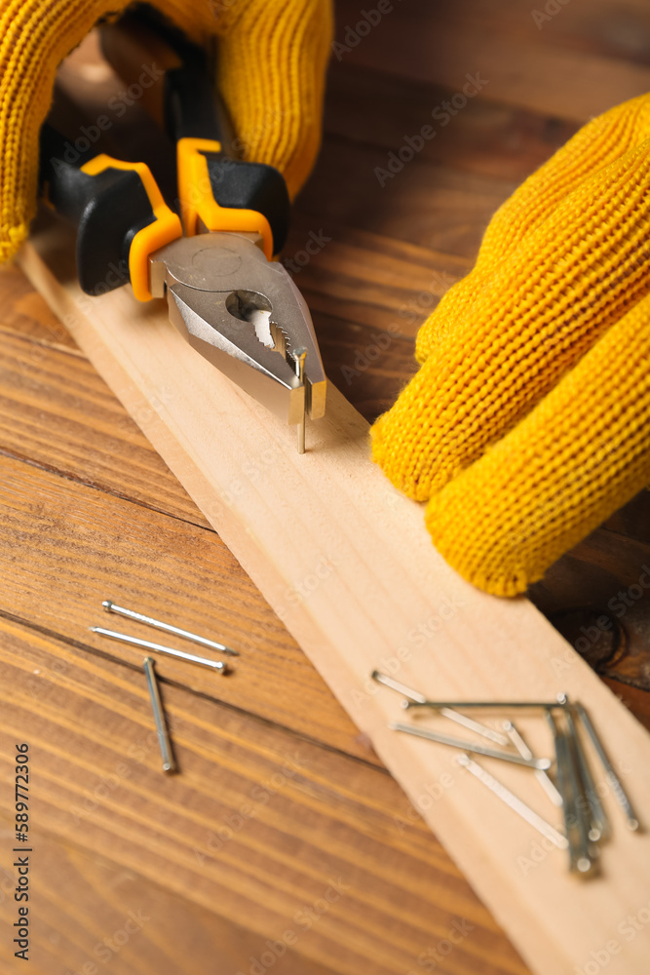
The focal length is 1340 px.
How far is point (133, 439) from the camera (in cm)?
32.7
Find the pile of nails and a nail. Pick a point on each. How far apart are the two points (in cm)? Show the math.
Pile of nails: at (549, 772), depth ≈ 26.2 cm
Nail: at (569, 803), depth ≈ 25.6 cm
Offset in the image plane ≈ 0.6 cm
Depth offset = 26.2 − 25.6 = 0.6 cm
Straight-line distance = √(offset in the image plane² + depth offset²) = √(0.6² + 0.6²) = 0.8 cm
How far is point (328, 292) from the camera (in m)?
0.357
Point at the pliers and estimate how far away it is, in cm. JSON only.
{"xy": [207, 250], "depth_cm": 31.1}
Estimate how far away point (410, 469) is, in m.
0.289
